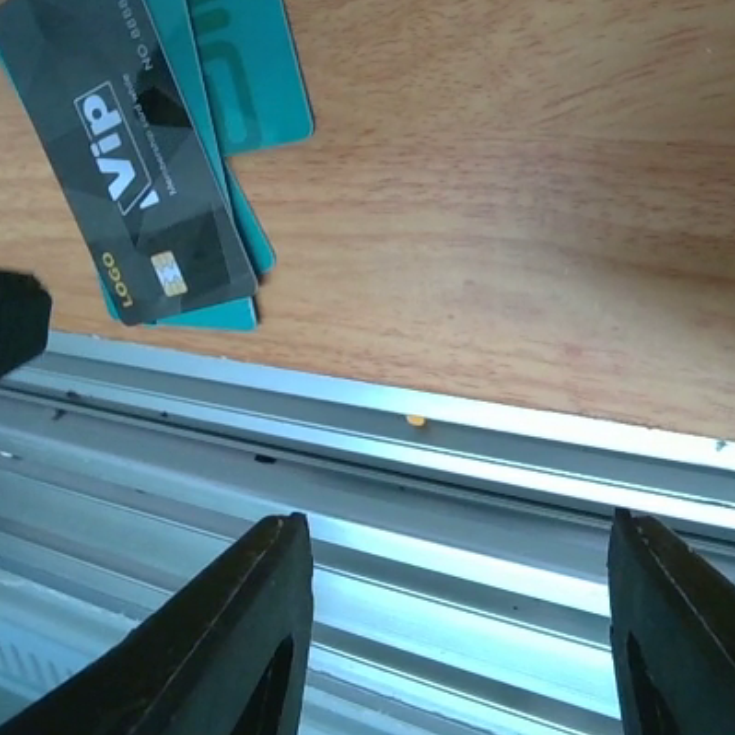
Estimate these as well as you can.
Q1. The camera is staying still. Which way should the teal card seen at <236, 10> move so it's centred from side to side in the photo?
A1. Right.

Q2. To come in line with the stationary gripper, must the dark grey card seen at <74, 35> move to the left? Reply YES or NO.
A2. NO.

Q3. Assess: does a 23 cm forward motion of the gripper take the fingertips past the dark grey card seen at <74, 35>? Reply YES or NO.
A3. YES.

